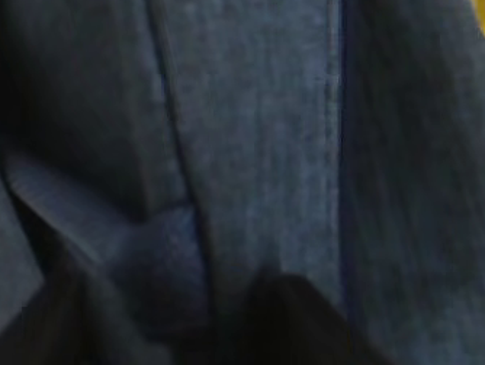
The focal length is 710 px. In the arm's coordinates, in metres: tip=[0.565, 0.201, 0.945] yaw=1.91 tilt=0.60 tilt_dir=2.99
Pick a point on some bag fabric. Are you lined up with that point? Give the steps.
Bag fabric: at (185, 67)
Going straight down, the gripper lands at: (176, 331)
Offset right in the image ≈ -0.005 m
Offset up in the image ≈ 0.041 m
Image right, in the arm's axes = (cos(yaw), sin(yaw)) = (cos(1.91), sin(1.91)) = (-0.333, 0.943)
Image up, in the arm's axes = (-sin(yaw), cos(yaw)) = (-0.943, -0.333)
Move = offset right × image right + offset up × image up = -0.005 × (-0.333, 0.943) + 0.041 × (-0.943, -0.333) = (-0.037, -0.018) m
New position = tip + move = (0.565, 0.201) + (-0.037, -0.018) = (0.528, 0.183) m
Distance to move = √((-0.037)² + (-0.018)²) = 0.041 m
Lined up (within 0.02 m)? 0.041 ≥ 0.02, so no
